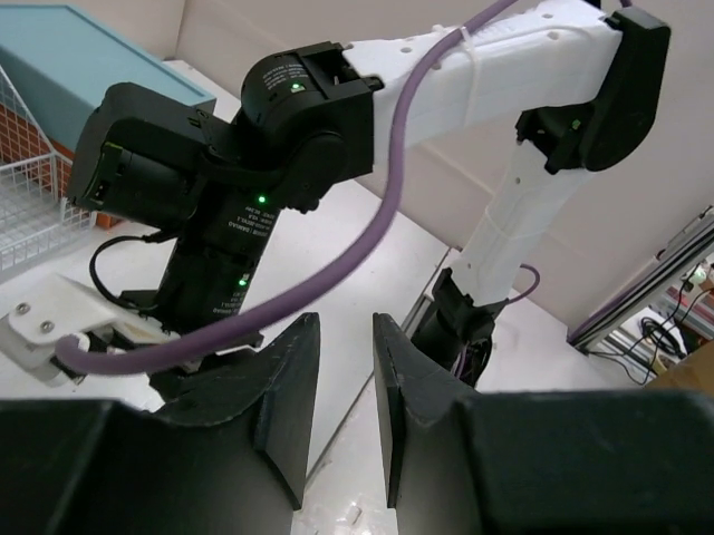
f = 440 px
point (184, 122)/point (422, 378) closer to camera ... point (422, 378)
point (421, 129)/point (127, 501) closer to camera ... point (127, 501)
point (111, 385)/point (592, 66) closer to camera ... point (592, 66)
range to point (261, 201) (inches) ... 10.3
